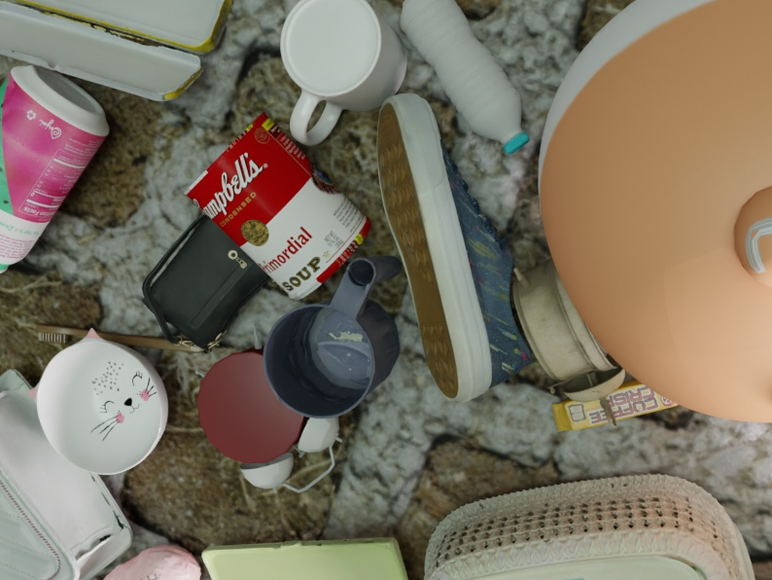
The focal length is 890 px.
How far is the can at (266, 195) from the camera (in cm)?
67.7
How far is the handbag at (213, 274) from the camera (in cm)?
73.5
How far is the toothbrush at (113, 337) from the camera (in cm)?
78.3
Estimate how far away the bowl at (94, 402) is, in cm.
77.1
